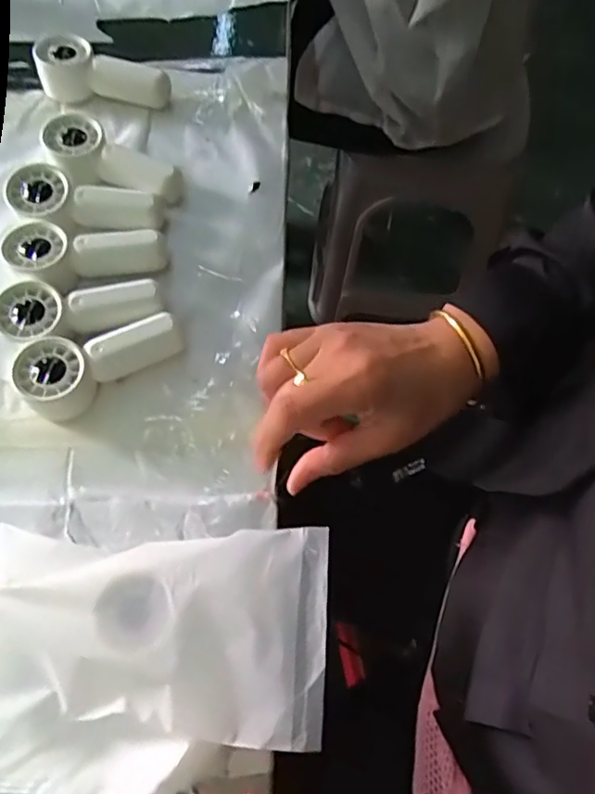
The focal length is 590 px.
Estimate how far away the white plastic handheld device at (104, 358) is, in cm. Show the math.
Edge pixels: (25, 401), (167, 312)
Physical span ≈ 11.3 cm
Span in pixels = √((167 − 25)² + (401 − 312)²) = 168 px
Depth = focal length × physical span / span in pixels = 590 × 11.3 / 168 = 39.7 cm
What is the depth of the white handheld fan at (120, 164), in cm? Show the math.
Edge pixels: (44, 125), (176, 203)
Physical span ≈ 12.0 cm
Span in pixels = √((176 − 44)² + (203 − 125)²) = 153 px
Depth = focal length × physical span / span in pixels = 590 × 12.0 / 153 = 46.3 cm
